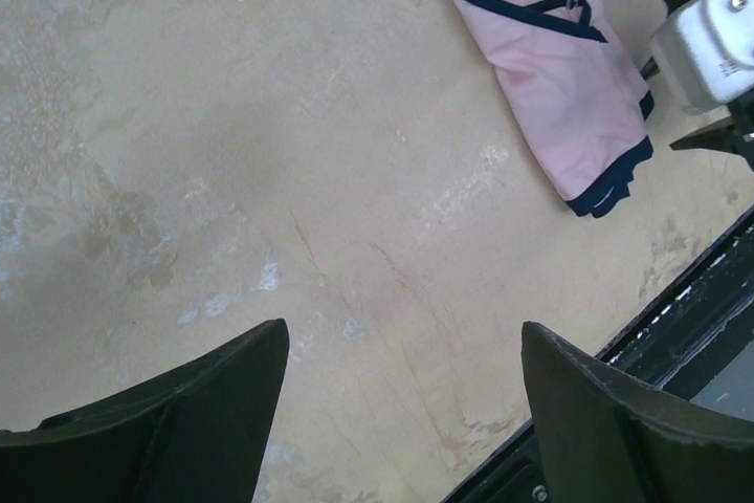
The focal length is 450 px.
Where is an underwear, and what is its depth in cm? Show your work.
Position in the image: (569, 78)
Endpoints: (514, 115), (628, 56)
Size in pixels = sqrt((628 - 514)^2 + (115 - 56)^2) = 128 px
True size ≈ 9.1 cm
Distance from the camera = focal length * true size / size in pixels = 450 * 9.1 / 128 = 32.0 cm
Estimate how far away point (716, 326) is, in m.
0.435
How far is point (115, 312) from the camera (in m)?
0.268
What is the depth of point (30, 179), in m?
0.238
